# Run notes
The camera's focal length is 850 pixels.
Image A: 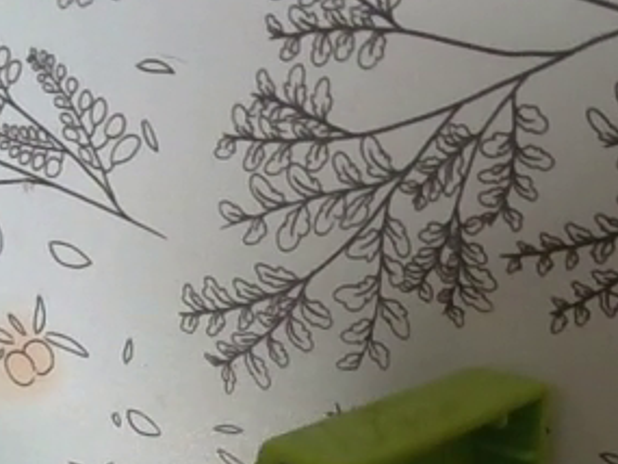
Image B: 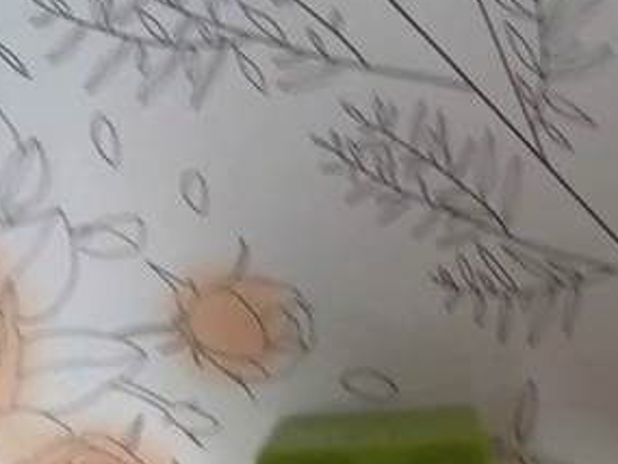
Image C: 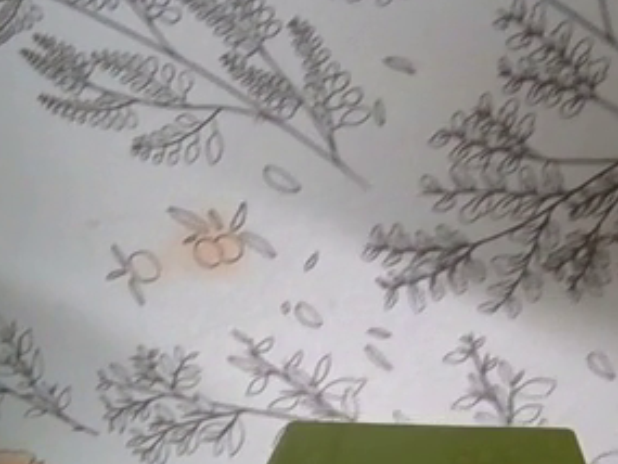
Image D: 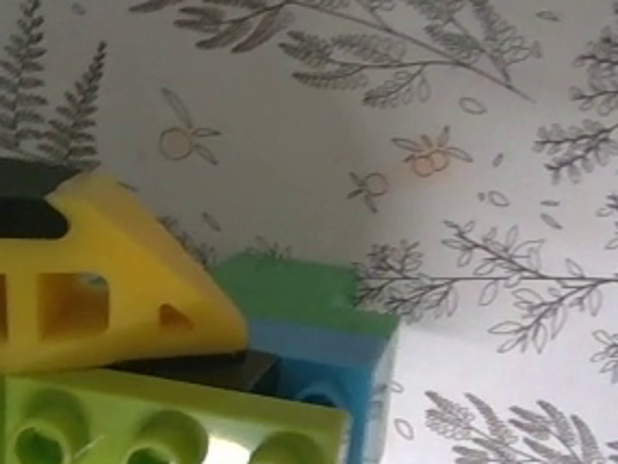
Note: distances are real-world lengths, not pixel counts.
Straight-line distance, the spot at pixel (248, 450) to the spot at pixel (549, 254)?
4.6 inches

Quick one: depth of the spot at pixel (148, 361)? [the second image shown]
5.3 inches

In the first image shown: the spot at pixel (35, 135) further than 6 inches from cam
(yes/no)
No

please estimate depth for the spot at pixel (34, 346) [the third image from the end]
5.3 inches

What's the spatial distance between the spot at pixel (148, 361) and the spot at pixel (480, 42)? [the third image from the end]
2.8 inches

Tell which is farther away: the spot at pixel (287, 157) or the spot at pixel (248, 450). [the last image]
The spot at pixel (287, 157)

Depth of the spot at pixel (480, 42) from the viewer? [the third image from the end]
5.0 inches

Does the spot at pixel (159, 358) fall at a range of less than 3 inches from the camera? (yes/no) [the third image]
No

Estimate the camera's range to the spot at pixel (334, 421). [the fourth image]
4.5 inches

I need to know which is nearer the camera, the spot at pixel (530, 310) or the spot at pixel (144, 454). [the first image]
The spot at pixel (530, 310)

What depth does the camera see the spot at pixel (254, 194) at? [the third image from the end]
5.2 inches

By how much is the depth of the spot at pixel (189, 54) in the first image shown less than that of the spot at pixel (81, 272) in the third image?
2.2 inches

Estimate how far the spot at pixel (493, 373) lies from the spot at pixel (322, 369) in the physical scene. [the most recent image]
3.5 inches

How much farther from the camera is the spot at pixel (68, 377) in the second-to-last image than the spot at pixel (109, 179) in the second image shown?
1.2 inches

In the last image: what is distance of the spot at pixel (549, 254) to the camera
8.1 inches

